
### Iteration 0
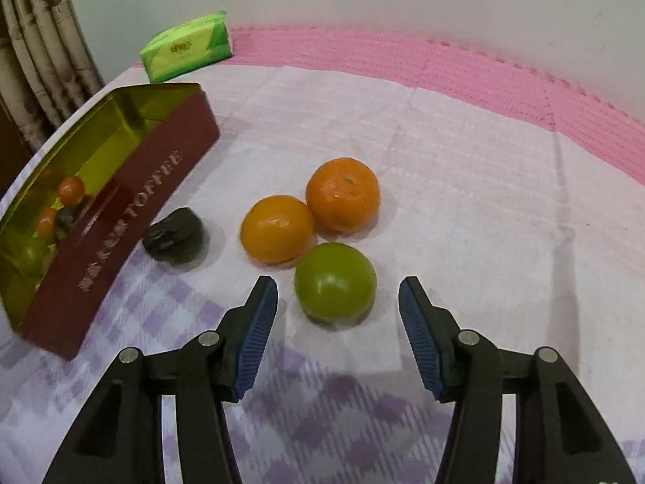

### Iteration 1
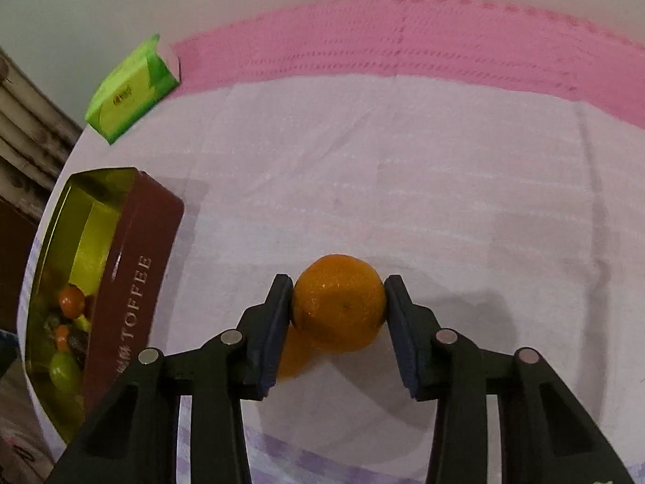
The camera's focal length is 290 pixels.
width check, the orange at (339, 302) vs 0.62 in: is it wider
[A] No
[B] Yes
B
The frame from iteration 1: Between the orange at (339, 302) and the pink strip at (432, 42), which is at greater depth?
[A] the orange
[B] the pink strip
B
